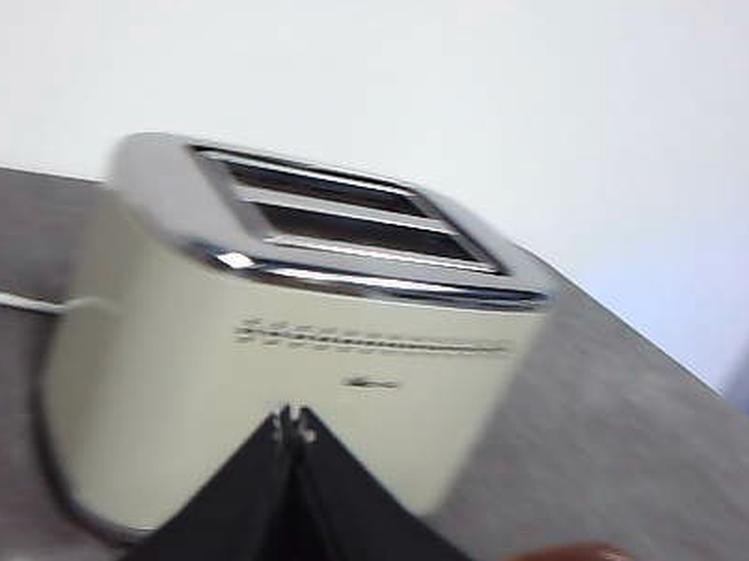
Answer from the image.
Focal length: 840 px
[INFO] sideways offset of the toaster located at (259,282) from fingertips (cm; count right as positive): -1.4
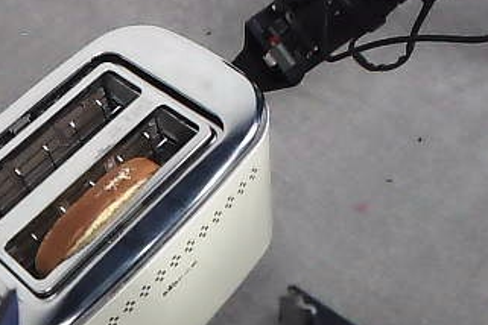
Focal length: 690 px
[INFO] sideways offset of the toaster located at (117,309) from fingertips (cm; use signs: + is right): -2.0
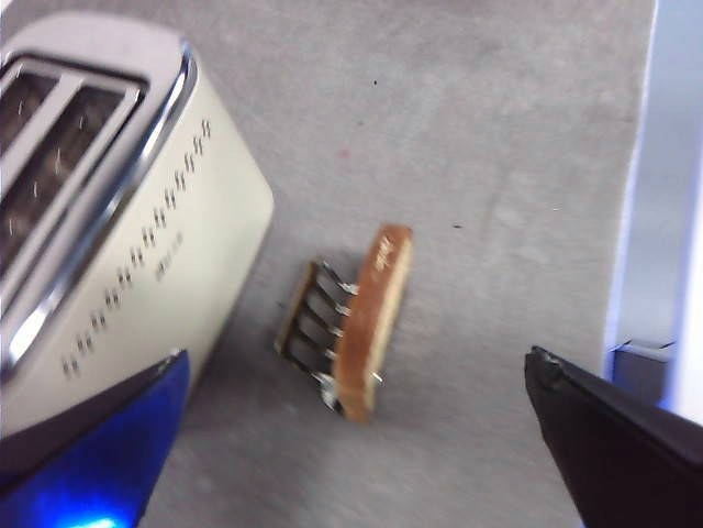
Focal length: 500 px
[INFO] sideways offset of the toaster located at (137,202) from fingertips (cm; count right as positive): -12.6
